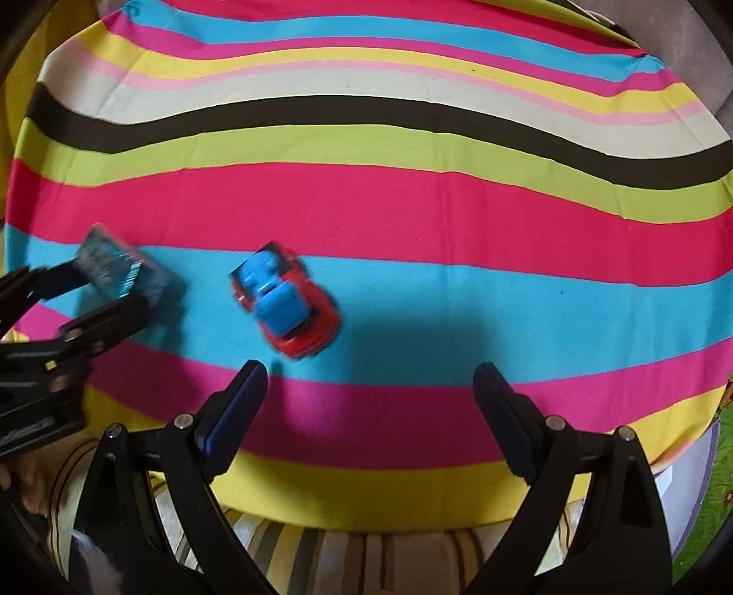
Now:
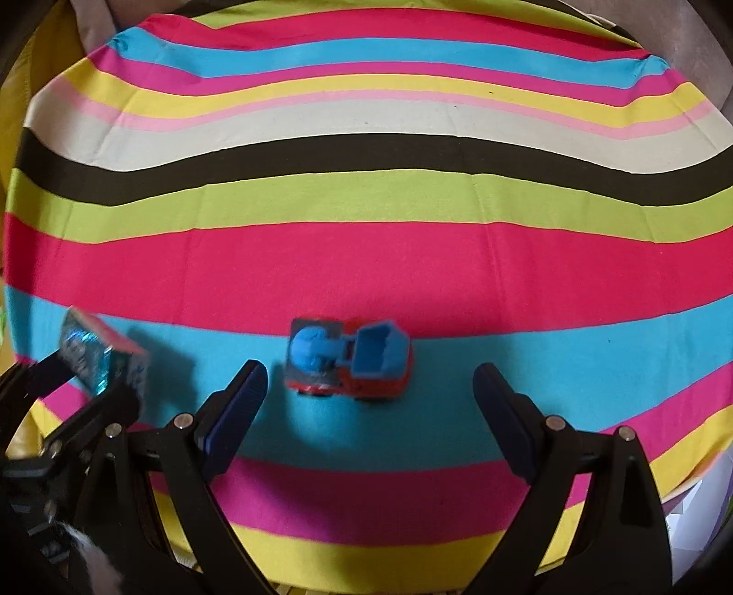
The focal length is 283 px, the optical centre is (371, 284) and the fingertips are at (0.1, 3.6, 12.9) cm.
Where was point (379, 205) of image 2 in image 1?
[347, 150]
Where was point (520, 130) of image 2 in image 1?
[496, 103]
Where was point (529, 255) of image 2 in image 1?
[483, 203]
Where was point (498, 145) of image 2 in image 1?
[469, 112]
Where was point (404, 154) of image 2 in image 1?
[377, 113]
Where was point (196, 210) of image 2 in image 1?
[189, 153]
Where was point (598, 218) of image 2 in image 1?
[562, 184]
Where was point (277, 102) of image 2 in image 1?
[272, 67]
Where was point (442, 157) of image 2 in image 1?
[412, 118]
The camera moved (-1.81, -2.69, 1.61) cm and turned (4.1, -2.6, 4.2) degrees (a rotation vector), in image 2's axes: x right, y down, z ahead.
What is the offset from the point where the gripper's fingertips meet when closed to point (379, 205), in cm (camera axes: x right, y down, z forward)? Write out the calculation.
In image 1: (347, 150)
Lens distortion: too large to triangulate
Estimated depth ≈ 15.6 cm
Right of the camera ≈ 0.4 cm
Down from the camera ≈ -4.5 cm
Offset = (right, down, depth) - fingertips = (0.4, -4.5, 15.6) - (0.1, 3.6, 12.9) = (0.3, -8.1, 2.7) cm
Between the fingers? no
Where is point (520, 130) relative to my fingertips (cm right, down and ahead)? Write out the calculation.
In image 1: (496, 103)
Lens distortion: too large to triangulate
Estimated depth ≈ 19.1 cm
Right of the camera ≈ 12.8 cm
Down from the camera ≈ -13.3 cm
Offset = (right, down, depth) - fingertips = (12.8, -13.3, 19.1) - (0.1, 3.6, 12.9) = (12.7, -16.9, 6.2) cm
Between the fingers? no
